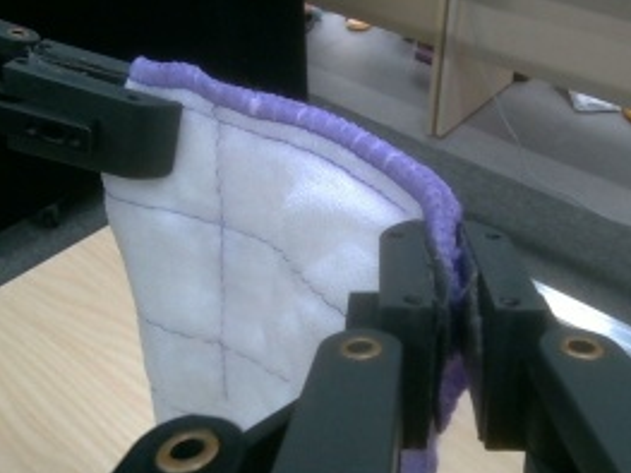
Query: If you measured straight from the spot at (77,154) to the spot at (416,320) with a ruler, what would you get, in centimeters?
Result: 11.0
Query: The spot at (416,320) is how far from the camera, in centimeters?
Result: 7.4
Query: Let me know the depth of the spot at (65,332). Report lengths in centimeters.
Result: 52.1
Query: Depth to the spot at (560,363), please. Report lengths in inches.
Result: 2.4
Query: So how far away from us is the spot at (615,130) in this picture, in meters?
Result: 1.788
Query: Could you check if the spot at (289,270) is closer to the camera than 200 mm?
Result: yes
